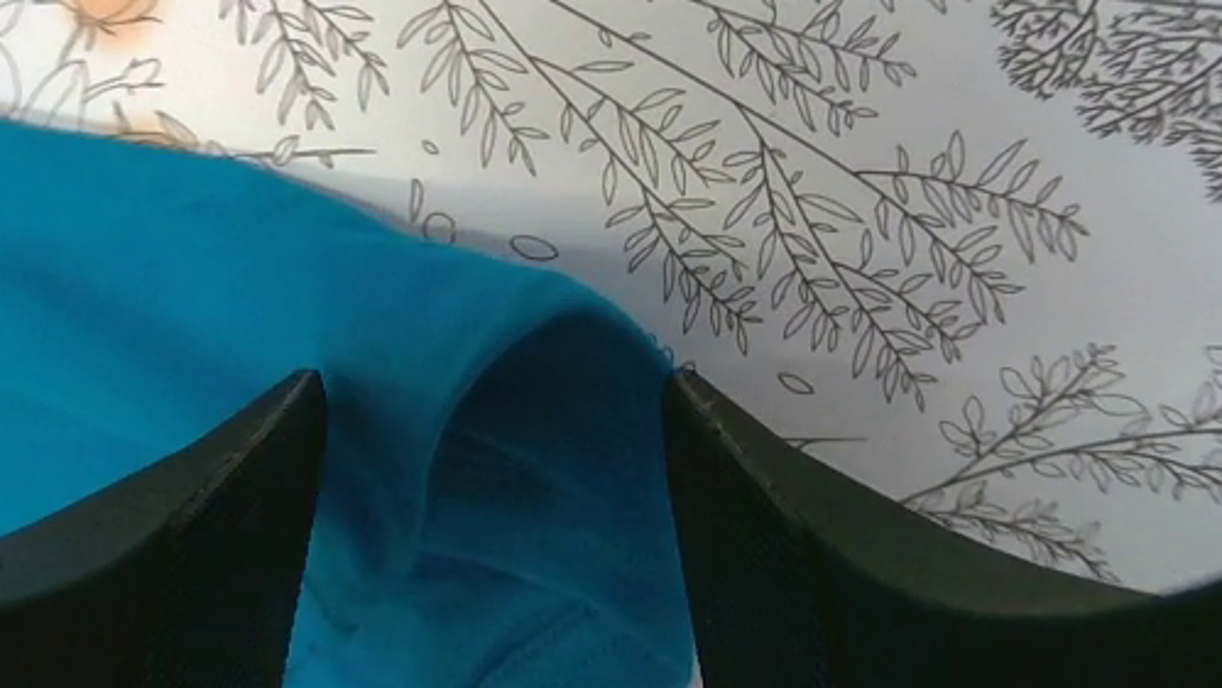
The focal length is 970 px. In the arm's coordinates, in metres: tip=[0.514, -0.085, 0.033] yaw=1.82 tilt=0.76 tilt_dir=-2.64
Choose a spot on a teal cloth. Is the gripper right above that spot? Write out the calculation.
Teal cloth: at (45, 299)
Spot straight below the gripper: (507, 375)
Gap right in the picture ≈ -0.092 m
Gap up in the picture ≈ 0.008 m
Picture right, in the arm's axes = (cos(yaw), sin(yaw)) = (cos(1.82), sin(1.82)) = (-0.247, 0.969)
Picture up, in the arm's axes = (-sin(yaw), cos(yaw)) = (-0.969, -0.247)
Move = gap right × picture right + gap up × picture up = -0.092 × (-0.247, 0.969) + 0.008 × (-0.969, -0.247) = (0.015, -0.091) m
New position = tip + move = (0.514, -0.085) + (0.015, -0.091) = (0.529, -0.176) m
Length of the move = √(0.015² + (-0.091)²) = 0.092 m
Lined up (within 0.02 m)? 0.092 ≥ 0.02, so no
